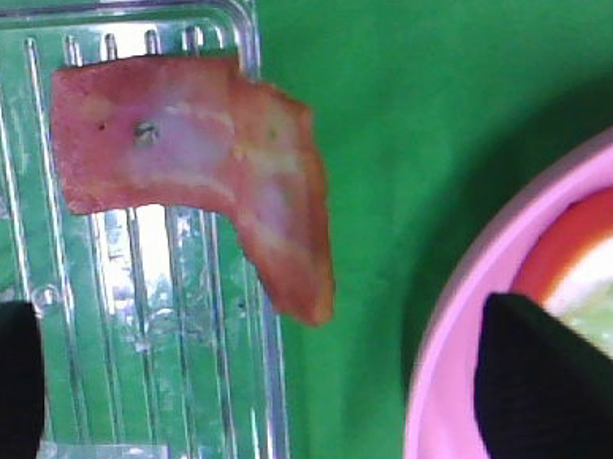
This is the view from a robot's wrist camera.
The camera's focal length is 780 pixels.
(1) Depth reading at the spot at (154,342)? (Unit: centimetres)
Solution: Around 23.7 cm.
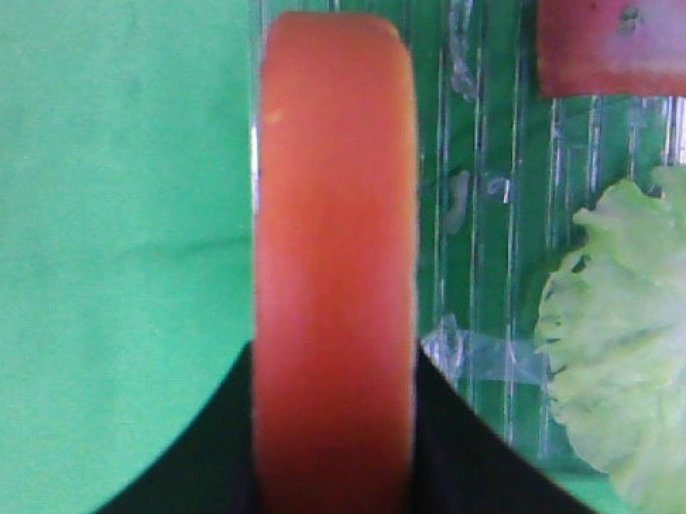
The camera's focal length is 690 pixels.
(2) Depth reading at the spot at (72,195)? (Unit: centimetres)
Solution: Around 21.5 cm.
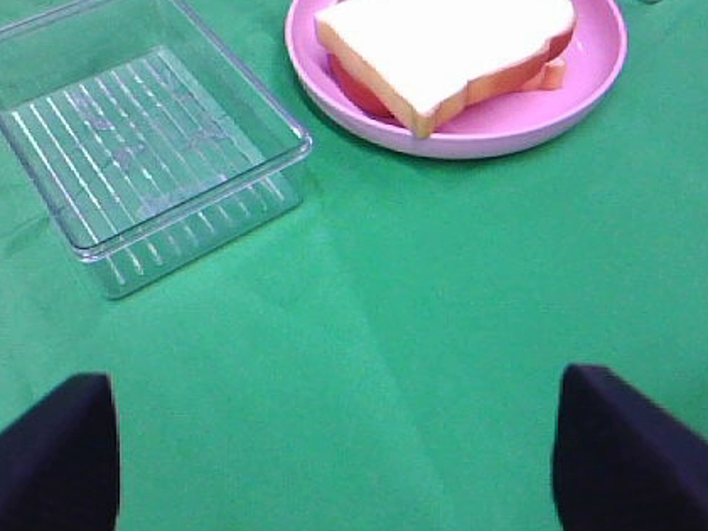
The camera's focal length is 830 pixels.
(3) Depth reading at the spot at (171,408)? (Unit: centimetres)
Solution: Around 39.6 cm.
